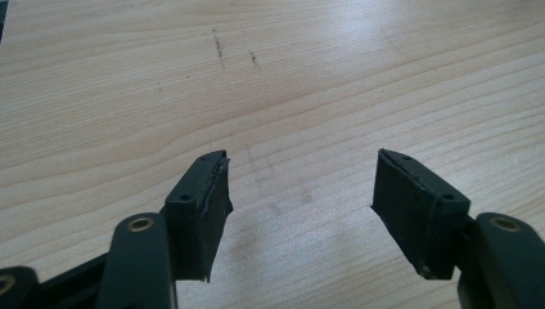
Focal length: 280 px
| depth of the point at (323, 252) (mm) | 127 |
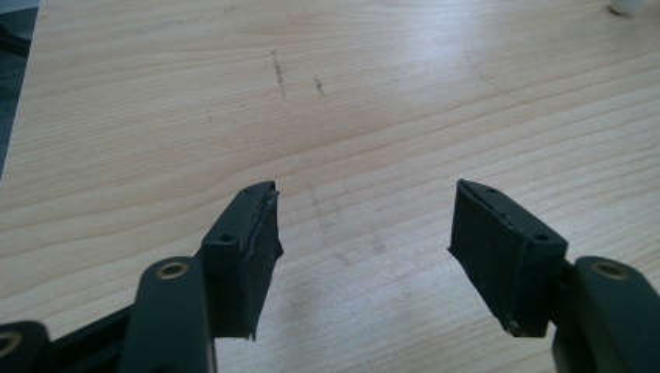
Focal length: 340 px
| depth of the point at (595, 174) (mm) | 161 |
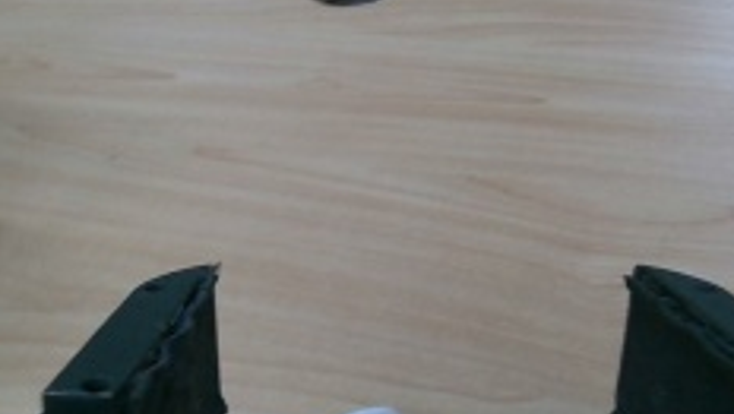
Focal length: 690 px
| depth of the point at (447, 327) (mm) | 217 |
